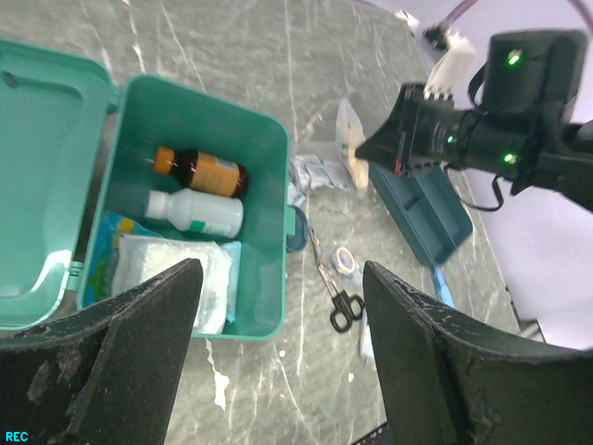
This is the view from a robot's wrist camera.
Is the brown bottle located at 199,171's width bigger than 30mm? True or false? True
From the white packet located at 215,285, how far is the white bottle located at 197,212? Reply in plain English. The real-world distance between the white packet located at 215,285 and the white bottle located at 197,212 is approximately 79mm.
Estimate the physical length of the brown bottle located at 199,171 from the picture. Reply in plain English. The longest measurement of the brown bottle located at 199,171 is around 102mm.
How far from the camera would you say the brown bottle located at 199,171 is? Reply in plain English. The distance from the camera to the brown bottle located at 199,171 is 395mm.
